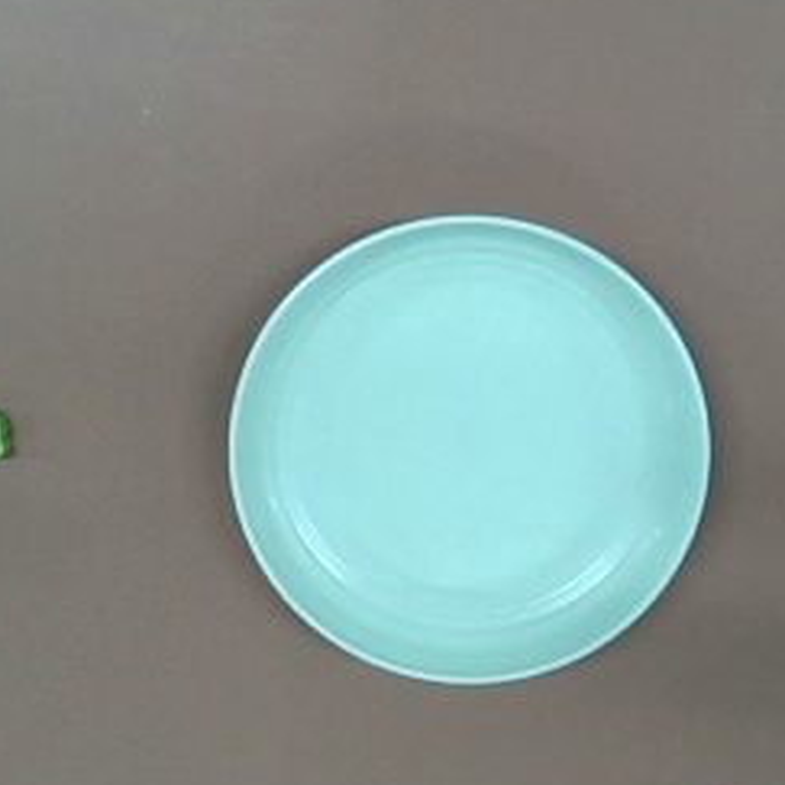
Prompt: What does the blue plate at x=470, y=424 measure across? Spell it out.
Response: Twenty centimetres.

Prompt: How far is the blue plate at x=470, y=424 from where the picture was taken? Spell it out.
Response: Fifty-three centimetres.

